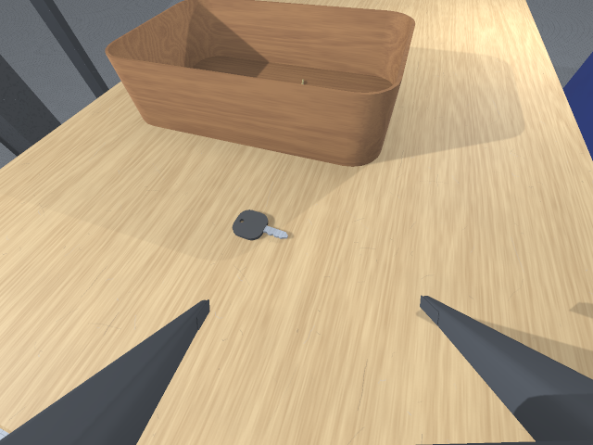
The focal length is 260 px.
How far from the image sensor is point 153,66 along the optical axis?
24.7 centimetres

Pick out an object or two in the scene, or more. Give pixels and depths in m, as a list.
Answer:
- key (255, 226): 0.223 m
- bin (274, 54): 0.382 m

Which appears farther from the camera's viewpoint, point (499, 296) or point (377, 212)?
point (377, 212)

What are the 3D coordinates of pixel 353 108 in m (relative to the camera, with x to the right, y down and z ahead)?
(0.047, -0.093, 0.215)

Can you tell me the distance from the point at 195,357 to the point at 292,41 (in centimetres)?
39.1

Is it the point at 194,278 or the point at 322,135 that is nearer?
the point at 194,278

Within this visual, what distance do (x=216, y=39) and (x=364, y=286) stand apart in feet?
1.359

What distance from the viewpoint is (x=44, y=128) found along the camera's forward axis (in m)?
1.162

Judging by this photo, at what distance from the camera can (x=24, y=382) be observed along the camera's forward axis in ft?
0.541

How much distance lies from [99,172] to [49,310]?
143 mm

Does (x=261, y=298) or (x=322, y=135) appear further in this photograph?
(x=322, y=135)

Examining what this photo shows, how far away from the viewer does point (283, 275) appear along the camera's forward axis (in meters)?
0.200

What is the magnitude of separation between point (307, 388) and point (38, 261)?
0.235m

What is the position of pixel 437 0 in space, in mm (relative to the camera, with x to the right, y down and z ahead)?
(284, -446, 527)

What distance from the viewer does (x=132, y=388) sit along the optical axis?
68 mm

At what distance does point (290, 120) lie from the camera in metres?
0.244

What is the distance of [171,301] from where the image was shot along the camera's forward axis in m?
0.191

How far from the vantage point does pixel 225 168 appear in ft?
0.885
